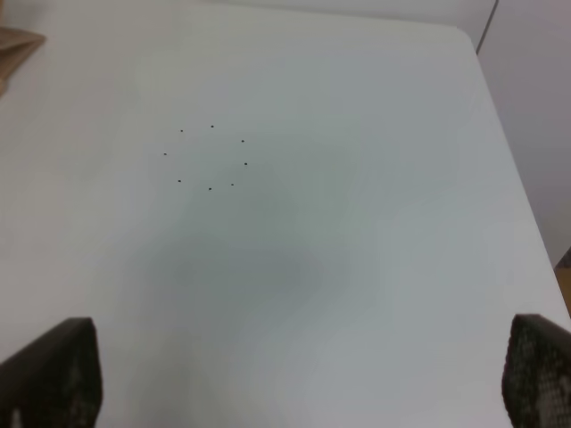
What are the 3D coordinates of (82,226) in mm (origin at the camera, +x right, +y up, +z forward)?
(-168, -9, 448)

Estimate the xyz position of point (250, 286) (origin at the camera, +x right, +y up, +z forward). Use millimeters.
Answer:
(-29, -56, 426)

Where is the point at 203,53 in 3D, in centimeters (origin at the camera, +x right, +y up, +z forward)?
(-9.5, 18.3, 62.1)

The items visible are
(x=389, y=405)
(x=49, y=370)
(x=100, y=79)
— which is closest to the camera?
(x=49, y=370)

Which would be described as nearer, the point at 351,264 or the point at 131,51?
the point at 351,264

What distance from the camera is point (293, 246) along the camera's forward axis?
1.498 ft

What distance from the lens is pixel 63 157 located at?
0.495 m

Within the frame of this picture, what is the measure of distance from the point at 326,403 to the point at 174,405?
0.101m

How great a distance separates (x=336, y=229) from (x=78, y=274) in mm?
212

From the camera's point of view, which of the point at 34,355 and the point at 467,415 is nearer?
the point at 34,355

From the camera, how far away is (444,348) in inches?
16.13

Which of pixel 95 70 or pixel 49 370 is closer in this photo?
pixel 49 370

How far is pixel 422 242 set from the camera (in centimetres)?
47.5

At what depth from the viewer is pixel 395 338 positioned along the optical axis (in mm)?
411

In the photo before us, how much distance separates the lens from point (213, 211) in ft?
1.548

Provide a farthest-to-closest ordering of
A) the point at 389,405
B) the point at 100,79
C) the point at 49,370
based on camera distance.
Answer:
the point at 100,79 → the point at 389,405 → the point at 49,370

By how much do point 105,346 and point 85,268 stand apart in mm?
70

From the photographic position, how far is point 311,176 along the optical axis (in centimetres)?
51.3

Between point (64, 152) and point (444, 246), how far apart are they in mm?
351

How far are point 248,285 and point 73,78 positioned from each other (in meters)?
0.309

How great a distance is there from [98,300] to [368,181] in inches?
10.28

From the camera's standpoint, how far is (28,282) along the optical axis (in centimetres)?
41.0

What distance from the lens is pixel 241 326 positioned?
40.3cm
